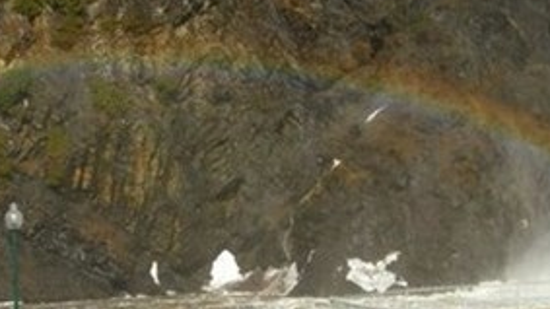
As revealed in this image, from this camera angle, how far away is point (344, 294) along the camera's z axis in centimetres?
5868

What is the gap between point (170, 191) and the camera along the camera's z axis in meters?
64.3

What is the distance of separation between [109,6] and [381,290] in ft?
69.9

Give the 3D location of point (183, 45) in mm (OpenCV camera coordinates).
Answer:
(-4662, -5563, 68055)

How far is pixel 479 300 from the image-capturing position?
3729 centimetres

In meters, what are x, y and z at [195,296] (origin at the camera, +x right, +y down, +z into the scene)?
(-3.63, 6.47, 60.34)

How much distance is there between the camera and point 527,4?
74.3 meters

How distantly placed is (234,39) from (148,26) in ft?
14.5

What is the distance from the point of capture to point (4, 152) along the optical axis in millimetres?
63534

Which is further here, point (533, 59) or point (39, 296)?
point (533, 59)

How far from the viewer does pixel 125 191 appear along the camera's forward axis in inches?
2531

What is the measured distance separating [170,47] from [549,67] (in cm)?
2074

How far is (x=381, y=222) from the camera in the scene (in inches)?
2415

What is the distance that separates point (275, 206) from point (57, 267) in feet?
34.7

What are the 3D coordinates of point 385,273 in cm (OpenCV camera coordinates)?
(503, 538, 5981)

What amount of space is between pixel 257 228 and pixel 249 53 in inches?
408

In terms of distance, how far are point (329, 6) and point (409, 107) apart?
823 cm

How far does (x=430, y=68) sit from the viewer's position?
6866cm

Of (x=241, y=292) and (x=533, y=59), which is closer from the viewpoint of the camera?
(x=241, y=292)

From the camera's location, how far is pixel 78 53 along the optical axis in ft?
219
